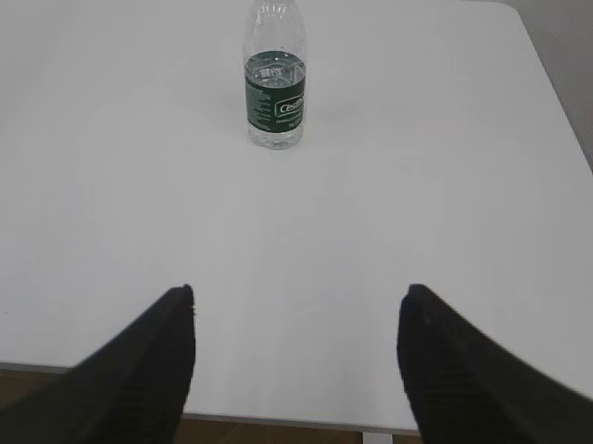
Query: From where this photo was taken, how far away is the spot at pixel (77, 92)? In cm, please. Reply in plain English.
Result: About 51.5 centimeters from the camera.
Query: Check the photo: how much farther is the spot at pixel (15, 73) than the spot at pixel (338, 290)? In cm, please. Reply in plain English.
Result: By about 15.8 centimeters.
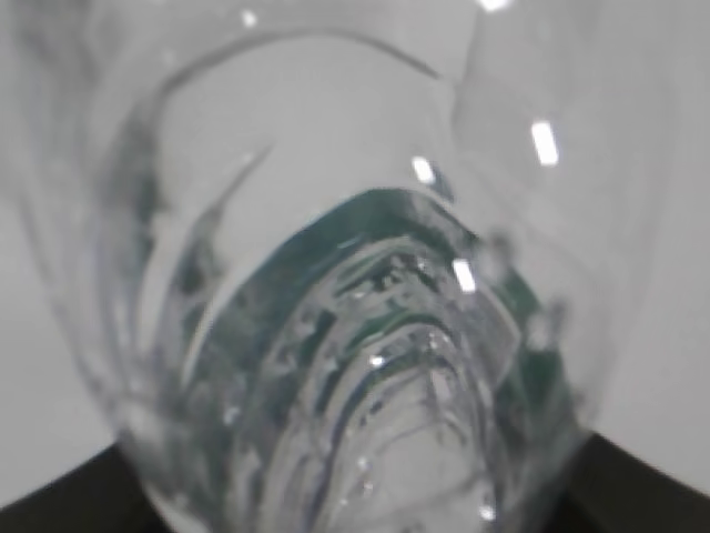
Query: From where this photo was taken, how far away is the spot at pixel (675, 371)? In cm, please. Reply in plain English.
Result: About 41.4 centimeters from the camera.
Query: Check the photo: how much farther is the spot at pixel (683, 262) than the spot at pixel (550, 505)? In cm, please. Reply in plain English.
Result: By about 34.7 centimeters.
